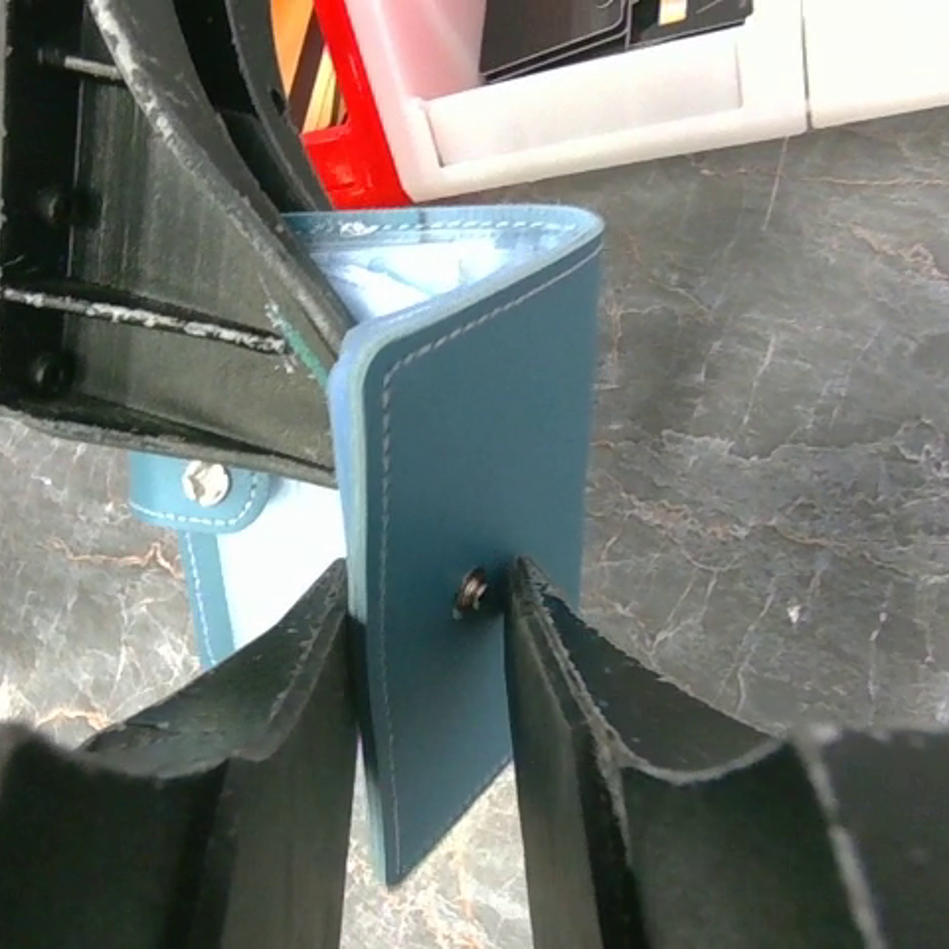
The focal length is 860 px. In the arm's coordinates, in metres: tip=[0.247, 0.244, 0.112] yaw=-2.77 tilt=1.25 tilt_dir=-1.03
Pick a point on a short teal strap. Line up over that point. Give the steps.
Short teal strap: pixel (202, 499)
Going straight down, the gripper lands at: (605, 643)
Gap right in the image ≈ -0.050 m
Gap up in the image ≈ 0.020 m
Image right, in the arm's axes = (cos(yaw), sin(yaw)) = (cos(-2.77), sin(-2.77)) = (-0.932, -0.363)
Image up, in the arm's axes = (-sin(yaw), cos(yaw)) = (0.363, -0.932)
Move = gap right × image right + gap up × image up = -0.050 × (-0.932, -0.363) + 0.020 × (0.363, -0.932) = (0.054, 0.000) m
New position = tip + move = (0.247, 0.244) + (0.054, 0.000) = (0.301, 0.244) m
Distance to move = √(0.054² + 0.000²) = 0.054 m
Lined up before the move (within 0.02 m)? 0.054 ≥ 0.02, so no
